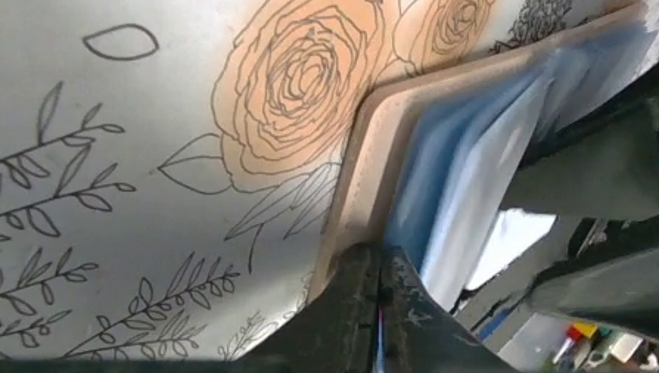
Is it the point at x=379, y=130 or the point at x=364, y=364 that's closer to the camera?
The point at x=364, y=364.

How far does the point at x=285, y=174 sit from the point at x=364, y=364?
42 mm.

Tell me how far into the scene the point at x=263, y=98 sits, measured from the camera.
97 mm.

What distance separates the point at x=285, y=174 from the camera?
113 mm.

